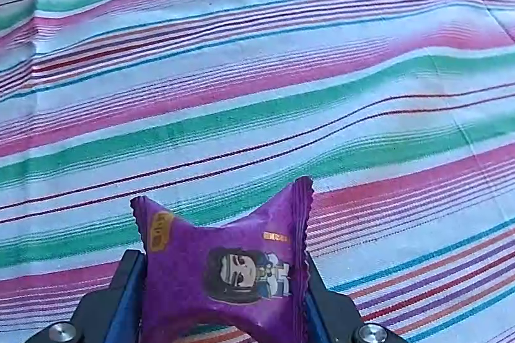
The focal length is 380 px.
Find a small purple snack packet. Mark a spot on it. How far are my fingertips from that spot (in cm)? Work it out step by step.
Where the fingertips would meet: pixel (218, 264), depth ≈ 12.9 cm
Small purple snack packet: pixel (243, 272), depth ≈ 9.5 cm
Forward = object depth - fingertip depth = 9.5 - 12.9 = -3.4 cm
Right of the fingertips ≈ 0.6 cm
Down from the fingertips ≈ -0.8 cm
Straight-line distance = √(forward² + right² + down²) = √((-3.4)² + 0.6² + (-0.8)²) = 3.5 cm
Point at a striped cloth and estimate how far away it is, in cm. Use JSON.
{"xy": [512, 186], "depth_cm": 15.2}
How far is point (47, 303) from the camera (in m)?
0.145
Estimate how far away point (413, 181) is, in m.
0.160
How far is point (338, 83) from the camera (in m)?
0.192
